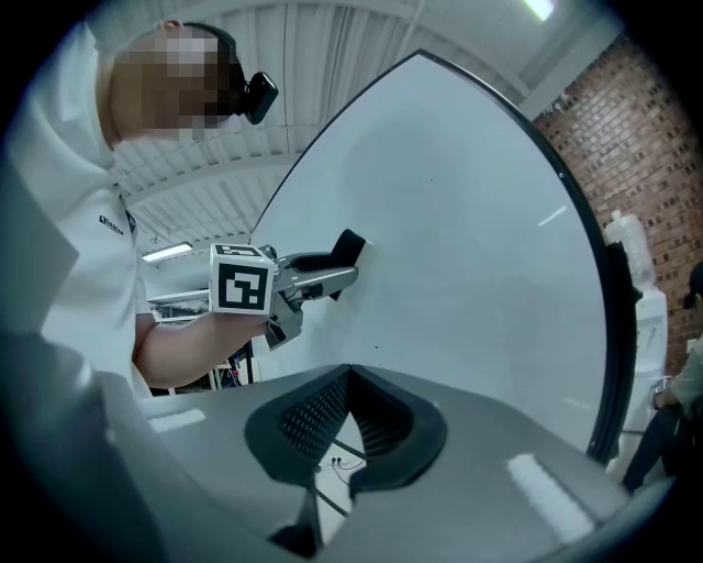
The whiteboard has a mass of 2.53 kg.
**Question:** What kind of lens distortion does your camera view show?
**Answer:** Strong fisheye distortion

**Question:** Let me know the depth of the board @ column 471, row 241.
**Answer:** around 17.4 cm

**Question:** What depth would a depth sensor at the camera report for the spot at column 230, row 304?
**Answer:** around 15.8 cm

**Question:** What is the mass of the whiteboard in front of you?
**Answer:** The whiteboard has a mass of 2.53 kg.

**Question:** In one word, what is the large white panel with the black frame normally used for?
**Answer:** Writing

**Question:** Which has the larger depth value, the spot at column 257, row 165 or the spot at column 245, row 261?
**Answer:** the spot at column 257, row 165

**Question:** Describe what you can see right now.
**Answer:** A person in a white shirt wearing a head-mounted device holds a gripper with a black-and-white marker cube against a large whiteboard, with your own gripper jaws in the foreground and a brick wall to the right.

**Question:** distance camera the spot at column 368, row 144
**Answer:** around 29.6 cm

